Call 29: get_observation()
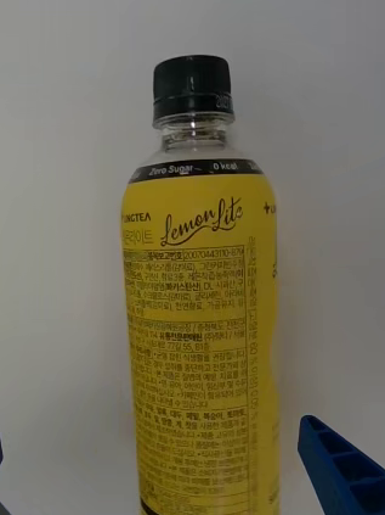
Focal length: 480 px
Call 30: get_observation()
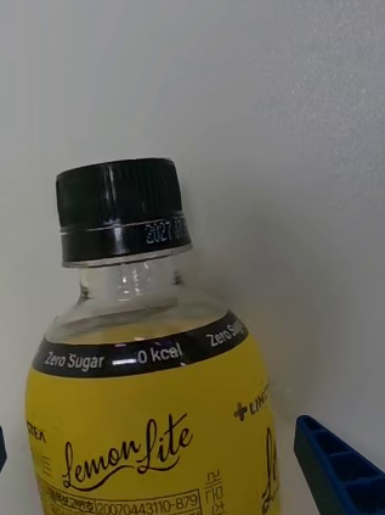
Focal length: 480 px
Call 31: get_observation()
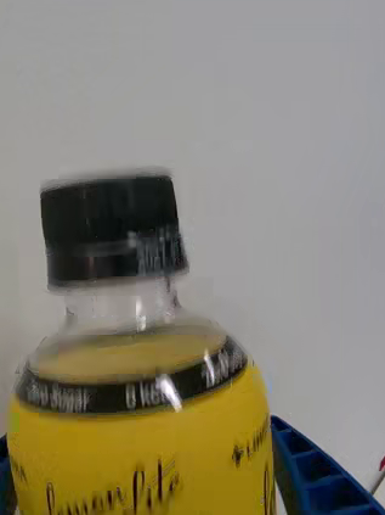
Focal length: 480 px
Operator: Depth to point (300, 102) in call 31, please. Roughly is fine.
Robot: 29 cm
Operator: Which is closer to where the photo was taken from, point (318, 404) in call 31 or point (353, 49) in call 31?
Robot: point (353, 49) in call 31
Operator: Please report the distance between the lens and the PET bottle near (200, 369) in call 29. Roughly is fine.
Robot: 17 cm
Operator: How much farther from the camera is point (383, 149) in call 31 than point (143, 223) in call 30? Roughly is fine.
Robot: 28 cm
